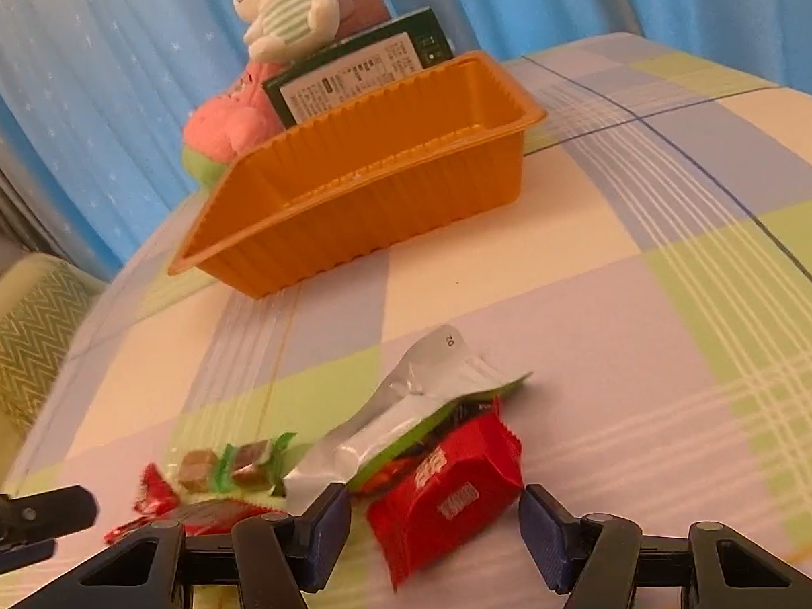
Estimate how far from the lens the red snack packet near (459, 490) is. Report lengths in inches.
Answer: 6.2in
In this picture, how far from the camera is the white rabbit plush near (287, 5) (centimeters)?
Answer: 43.2cm
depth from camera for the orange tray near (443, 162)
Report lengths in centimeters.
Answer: 28.3cm
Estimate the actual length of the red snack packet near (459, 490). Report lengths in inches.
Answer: 2.4in
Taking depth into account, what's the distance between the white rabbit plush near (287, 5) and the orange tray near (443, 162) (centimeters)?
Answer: 36.3cm
